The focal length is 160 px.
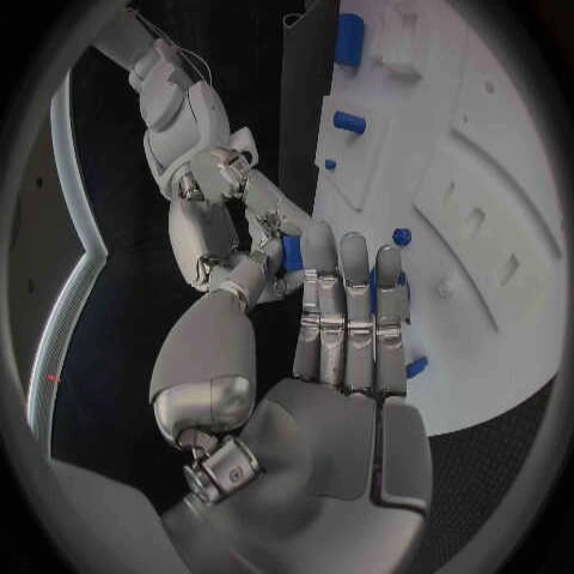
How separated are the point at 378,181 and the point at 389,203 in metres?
0.027

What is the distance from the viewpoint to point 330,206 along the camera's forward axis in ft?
0.927

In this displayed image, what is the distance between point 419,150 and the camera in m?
0.098

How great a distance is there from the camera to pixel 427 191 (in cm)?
9.9

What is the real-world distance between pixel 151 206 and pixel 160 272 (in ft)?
1.804

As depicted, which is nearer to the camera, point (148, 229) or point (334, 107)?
point (334, 107)

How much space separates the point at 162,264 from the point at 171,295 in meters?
0.322

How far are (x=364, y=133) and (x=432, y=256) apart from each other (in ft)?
0.434

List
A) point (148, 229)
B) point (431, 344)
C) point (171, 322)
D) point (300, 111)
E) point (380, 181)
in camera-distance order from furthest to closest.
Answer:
point (148, 229)
point (171, 322)
point (300, 111)
point (380, 181)
point (431, 344)

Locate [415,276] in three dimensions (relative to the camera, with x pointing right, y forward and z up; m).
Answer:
(0.125, 0.133, 0.008)

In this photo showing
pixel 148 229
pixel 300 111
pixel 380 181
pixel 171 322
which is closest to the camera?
pixel 380 181

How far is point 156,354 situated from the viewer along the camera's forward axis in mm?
637

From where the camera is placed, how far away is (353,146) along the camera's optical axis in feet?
0.556

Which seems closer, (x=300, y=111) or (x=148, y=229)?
(x=300, y=111)

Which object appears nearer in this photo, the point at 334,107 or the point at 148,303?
the point at 334,107

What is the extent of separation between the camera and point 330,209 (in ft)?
0.934

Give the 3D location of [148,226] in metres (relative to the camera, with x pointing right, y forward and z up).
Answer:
(-1.340, 1.169, 0.460)

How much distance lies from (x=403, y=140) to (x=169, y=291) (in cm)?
116.0

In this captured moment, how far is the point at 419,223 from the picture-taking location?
119mm

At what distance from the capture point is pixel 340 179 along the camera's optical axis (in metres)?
0.214

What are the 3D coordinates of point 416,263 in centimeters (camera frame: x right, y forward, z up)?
(12.4, 13.0, 1.8)

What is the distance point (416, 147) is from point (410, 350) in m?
0.165

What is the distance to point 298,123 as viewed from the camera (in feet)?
1.150
